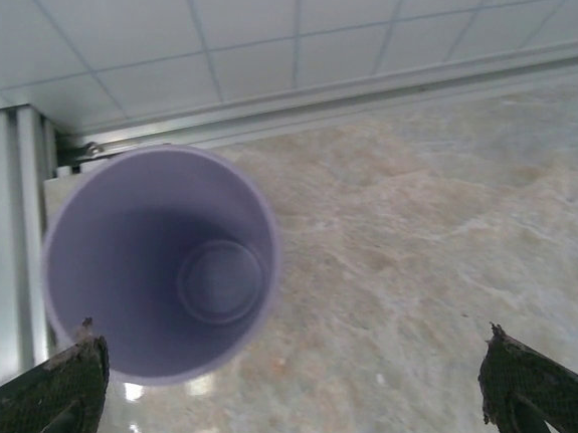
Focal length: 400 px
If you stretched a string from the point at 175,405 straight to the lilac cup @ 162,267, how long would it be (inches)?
About 3.5 inches
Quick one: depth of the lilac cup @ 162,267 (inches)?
About 9.5 inches
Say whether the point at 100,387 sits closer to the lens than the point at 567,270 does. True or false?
True
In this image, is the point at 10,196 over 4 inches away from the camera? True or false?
True
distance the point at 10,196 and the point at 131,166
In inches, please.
About 6.9 inches
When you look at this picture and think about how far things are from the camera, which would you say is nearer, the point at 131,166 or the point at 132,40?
The point at 131,166
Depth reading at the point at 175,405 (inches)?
About 9.8 inches
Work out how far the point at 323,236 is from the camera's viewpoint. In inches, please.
About 10.8 inches
